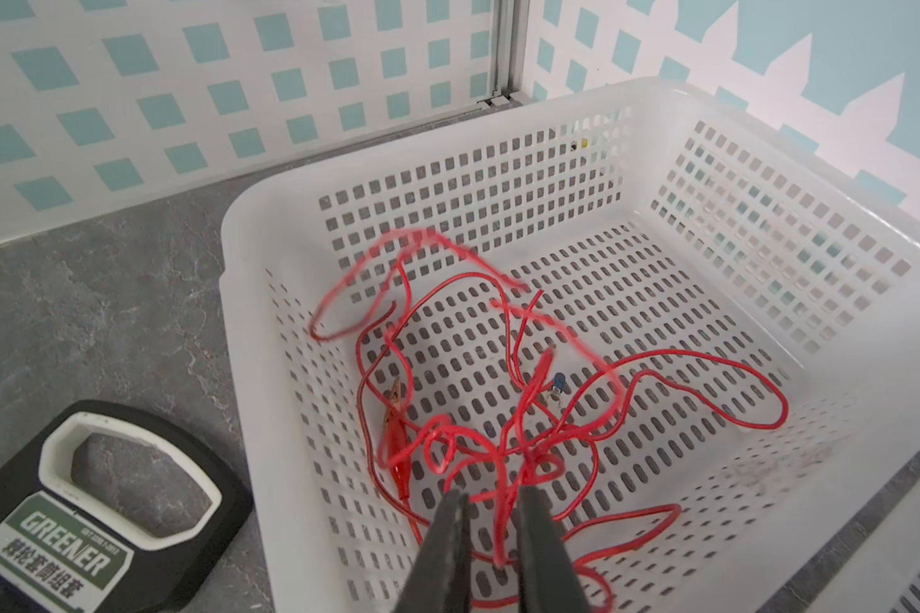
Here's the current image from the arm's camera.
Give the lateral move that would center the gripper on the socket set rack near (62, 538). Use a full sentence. Laterally, the socket set rack near (62, 538) lies away from the gripper tips by 20.9 cm left.
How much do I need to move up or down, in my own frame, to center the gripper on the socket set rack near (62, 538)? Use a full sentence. Seen from the wrist camera, the socket set rack near (62, 538) sits off the gripper axis vertically, at 11.3 cm down.
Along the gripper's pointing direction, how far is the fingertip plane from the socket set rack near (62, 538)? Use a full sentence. Along where the gripper points, the separation between its tips and the socket set rack near (62, 538) is 7.2 cm.
